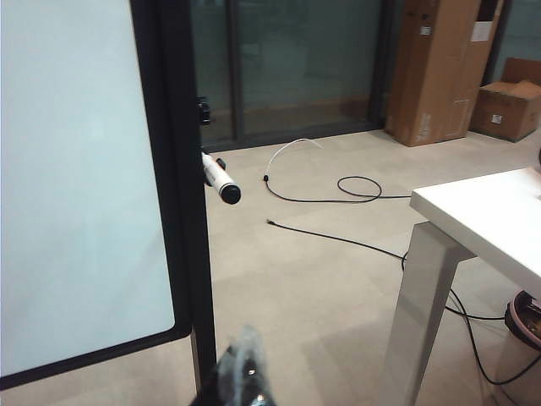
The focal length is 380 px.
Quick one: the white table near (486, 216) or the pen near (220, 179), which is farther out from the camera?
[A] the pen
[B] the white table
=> B
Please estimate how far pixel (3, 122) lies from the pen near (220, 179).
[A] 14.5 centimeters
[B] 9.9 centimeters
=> A
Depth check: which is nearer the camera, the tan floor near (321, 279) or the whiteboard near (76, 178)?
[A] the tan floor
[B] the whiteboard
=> B
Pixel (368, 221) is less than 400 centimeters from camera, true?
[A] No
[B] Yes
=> B
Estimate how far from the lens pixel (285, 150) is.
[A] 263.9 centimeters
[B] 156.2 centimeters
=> A
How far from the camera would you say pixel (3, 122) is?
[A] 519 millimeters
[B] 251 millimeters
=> B
